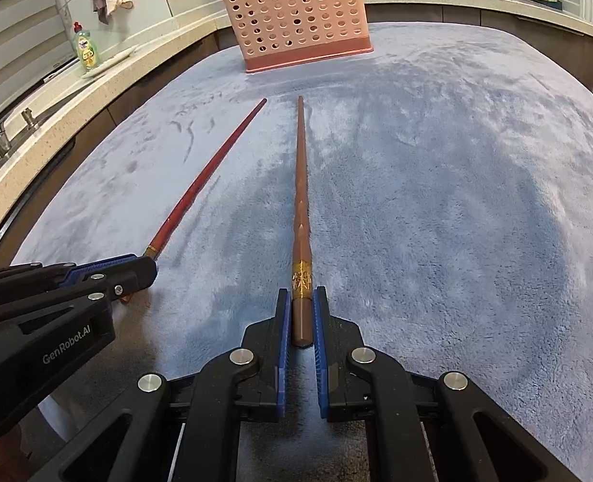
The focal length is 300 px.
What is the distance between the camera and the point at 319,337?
0.089 meters

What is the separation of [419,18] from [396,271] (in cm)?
83.9

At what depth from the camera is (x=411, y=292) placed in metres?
0.122

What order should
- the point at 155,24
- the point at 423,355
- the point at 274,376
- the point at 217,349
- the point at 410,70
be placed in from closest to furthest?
the point at 274,376
the point at 423,355
the point at 217,349
the point at 410,70
the point at 155,24

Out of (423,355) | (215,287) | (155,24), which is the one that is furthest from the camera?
(155,24)

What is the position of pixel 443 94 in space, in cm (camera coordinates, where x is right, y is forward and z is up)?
(13.2, 22.1, 13.1)

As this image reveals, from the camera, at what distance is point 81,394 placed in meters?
0.119

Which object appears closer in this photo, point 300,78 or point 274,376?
point 274,376

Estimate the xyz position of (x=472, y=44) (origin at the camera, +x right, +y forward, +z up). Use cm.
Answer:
(26.1, 31.2, 28.9)

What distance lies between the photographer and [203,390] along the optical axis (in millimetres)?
63

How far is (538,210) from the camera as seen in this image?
0.123 m

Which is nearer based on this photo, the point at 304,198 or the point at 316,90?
the point at 304,198

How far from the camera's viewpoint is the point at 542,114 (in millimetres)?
176

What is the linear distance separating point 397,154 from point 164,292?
0.165 metres

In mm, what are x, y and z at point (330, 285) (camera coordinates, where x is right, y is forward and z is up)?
(15, 134, -20)

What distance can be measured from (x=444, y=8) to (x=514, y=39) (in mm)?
353

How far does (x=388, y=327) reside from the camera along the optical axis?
4.48 inches

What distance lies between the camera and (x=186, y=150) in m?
0.256

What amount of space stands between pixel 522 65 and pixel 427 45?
140 millimetres

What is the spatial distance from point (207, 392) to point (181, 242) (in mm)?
129

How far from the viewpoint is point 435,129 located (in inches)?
7.45

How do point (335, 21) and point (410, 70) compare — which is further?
point (335, 21)

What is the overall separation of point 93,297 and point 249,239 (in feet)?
0.297
